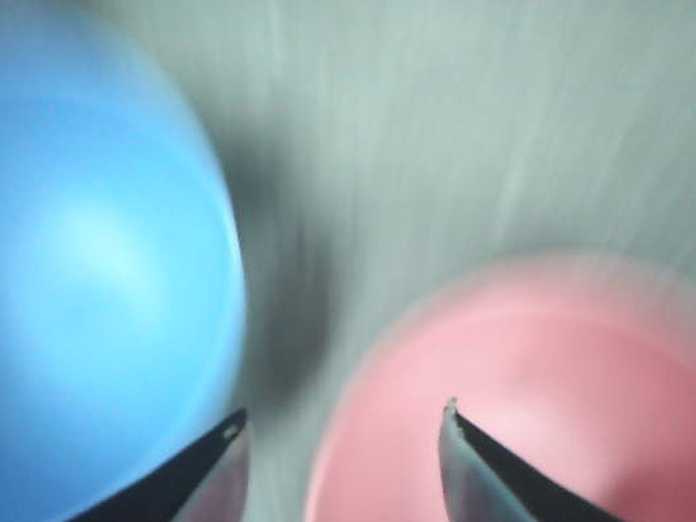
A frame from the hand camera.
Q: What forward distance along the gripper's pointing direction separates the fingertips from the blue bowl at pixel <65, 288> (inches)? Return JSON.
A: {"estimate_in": 4.1}
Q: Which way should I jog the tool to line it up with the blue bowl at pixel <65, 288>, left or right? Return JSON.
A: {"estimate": "left"}
